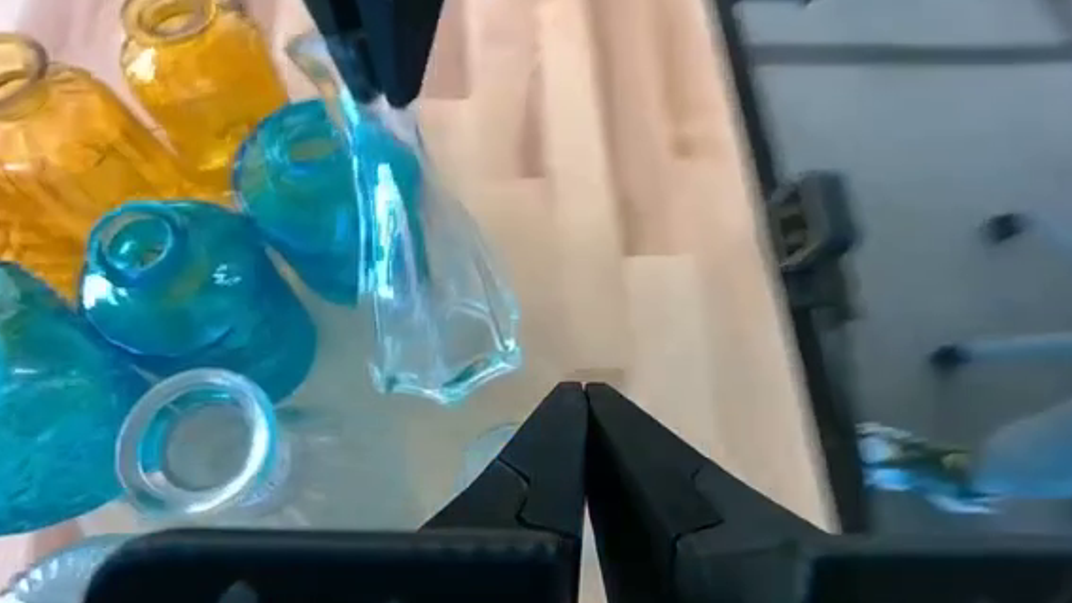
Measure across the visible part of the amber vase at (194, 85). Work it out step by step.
Physical size ≈ 5.7 cm
Edge pixels: (153, 117), (260, 36)
Apparent size = √((260 − 153)² + (117 − 36)²) = 134 px
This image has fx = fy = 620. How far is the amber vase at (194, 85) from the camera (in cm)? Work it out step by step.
Distance = focal length × physical size ÷ apparent size = 620 × 5.7 ÷ 134 = 26.4 cm
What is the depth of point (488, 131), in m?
0.404
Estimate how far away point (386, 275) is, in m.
0.211
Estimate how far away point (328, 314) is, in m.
0.304
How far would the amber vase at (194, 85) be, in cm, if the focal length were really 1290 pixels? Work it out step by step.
Distance = focal length × physical size ÷ apparent size = 1290 × 5.7 ÷ 134 = 54.9 cm
